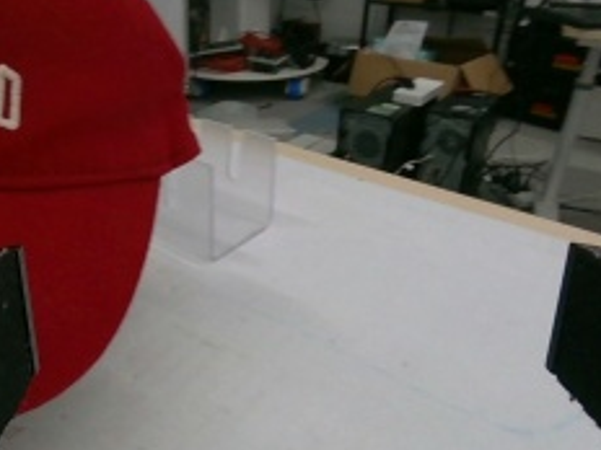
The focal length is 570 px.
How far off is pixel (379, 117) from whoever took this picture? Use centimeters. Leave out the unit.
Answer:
166.5
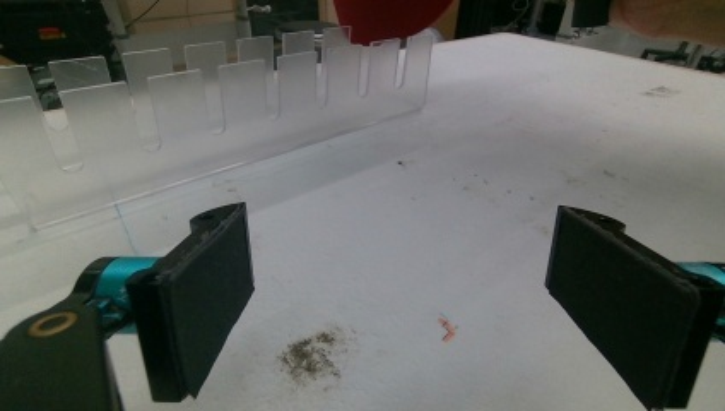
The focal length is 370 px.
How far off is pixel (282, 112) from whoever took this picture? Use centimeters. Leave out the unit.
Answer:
26.2
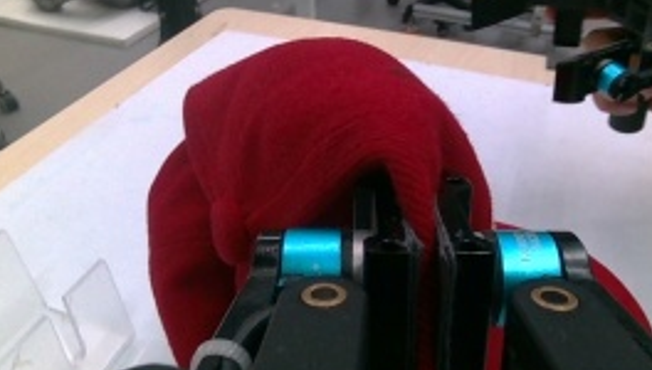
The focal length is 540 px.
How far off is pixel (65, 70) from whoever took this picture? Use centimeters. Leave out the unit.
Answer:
199.8
